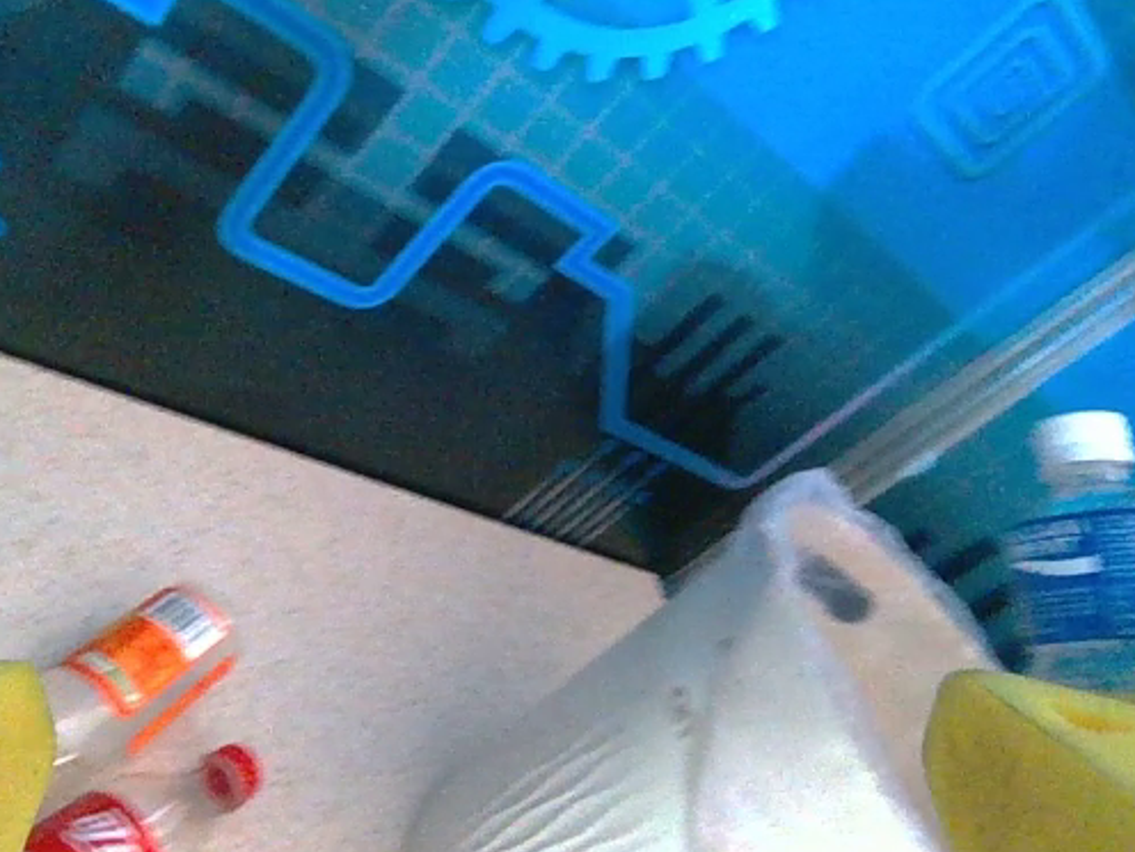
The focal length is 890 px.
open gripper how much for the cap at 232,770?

2.6 cm or so.

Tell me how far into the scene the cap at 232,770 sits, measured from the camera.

Close to 44.4 cm.

